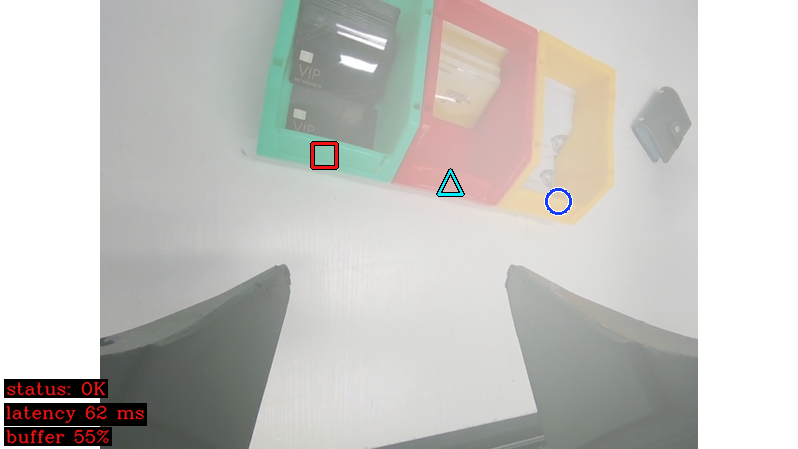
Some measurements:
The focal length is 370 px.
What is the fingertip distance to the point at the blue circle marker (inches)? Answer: approx. 12.4 inches
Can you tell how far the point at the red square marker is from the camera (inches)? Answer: approx. 12.1 inches
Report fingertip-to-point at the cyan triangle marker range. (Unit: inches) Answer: approx. 8.7 inches
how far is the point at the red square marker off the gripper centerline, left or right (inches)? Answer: left 2.5 inches
